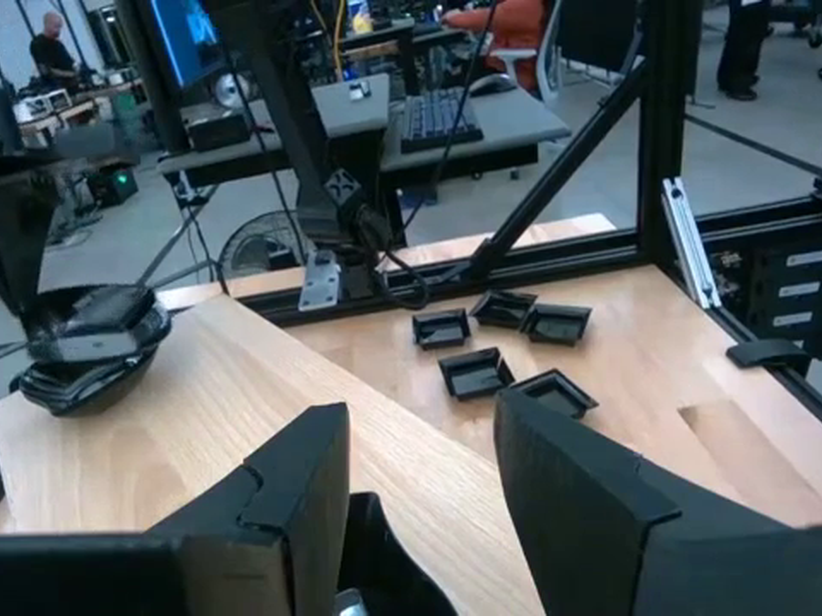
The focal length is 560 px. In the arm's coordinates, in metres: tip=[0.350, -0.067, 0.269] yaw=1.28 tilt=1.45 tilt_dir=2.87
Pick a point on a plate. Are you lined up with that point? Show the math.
Plate: pixel (95, 317)
Where the gripper would land if lowered straight down: below the image
Gap right in the image ≈ -0.201 m
Gap up in the image ≈ 0.230 m
Image right, in the arm's axes = (cos(yaw), sin(yaw)) = (cos(1.28), sin(1.28)) = (0.287, 0.958)
Image up, in the arm's axes = (-sin(yaw), cos(yaw)) = (-0.958, 0.287)
Move = gap right · image right + gap up · image up = -0.201 · (0.287, 0.958) + 0.230 · (-0.958, 0.287) = (-0.278, -0.127) m
New position = tip + move = (0.350, -0.067) + (-0.278, -0.127) = (0.072, -0.194) m
Length of the move = √((-0.278)² + (-0.127)²) = 0.306 m
Lined up (within 0.02 m)? 0.306 ≥ 0.02, so no
